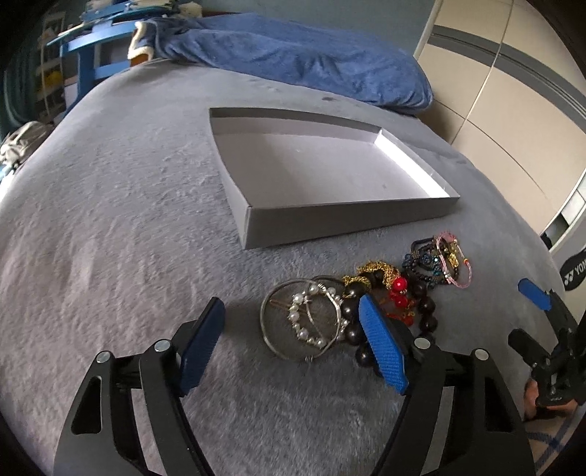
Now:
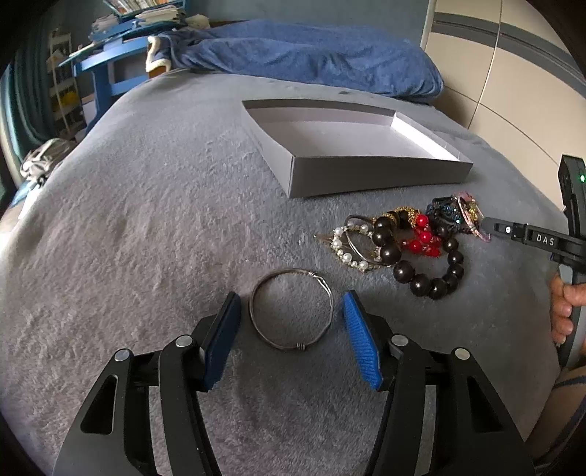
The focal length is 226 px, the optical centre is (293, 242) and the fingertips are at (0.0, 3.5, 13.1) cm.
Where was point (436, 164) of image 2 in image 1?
[420, 202]
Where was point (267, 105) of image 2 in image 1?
[239, 114]
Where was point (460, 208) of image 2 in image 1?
[440, 257]
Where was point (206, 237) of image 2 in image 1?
[147, 295]
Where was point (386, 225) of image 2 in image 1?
[355, 290]
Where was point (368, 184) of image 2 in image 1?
[341, 229]
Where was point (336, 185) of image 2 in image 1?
[301, 233]
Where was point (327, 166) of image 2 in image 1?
[289, 216]
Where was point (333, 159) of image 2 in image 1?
[297, 209]
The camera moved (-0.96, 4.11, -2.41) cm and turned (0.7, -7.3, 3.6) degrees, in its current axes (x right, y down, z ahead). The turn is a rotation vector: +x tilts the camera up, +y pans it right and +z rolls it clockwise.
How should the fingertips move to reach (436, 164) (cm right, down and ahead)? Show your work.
In image 1: (420, 202)
Lens distortion: too large to triangulate
Depth by eye ≈ 20.2 cm
Right of the camera ≈ 15.7 cm
Down from the camera ≈ -8.6 cm
Offset = (right, down, depth) - fingertips = (15.7, -8.6, 20.2) - (0.0, 3.5, 13.1) = (15.7, -12.1, 7.1) cm
Between the fingers? no
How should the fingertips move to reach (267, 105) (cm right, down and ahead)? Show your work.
In image 1: (239, 114)
Lens distortion: too large to triangulate
Depth by eye ≈ 27.3 cm
Right of the camera ≈ -3.6 cm
Down from the camera ≈ -19.1 cm
Offset = (right, down, depth) - fingertips = (-3.6, -19.1, 27.3) - (0.0, 3.5, 13.1) = (-3.6, -22.6, 14.2) cm
Between the fingers? no
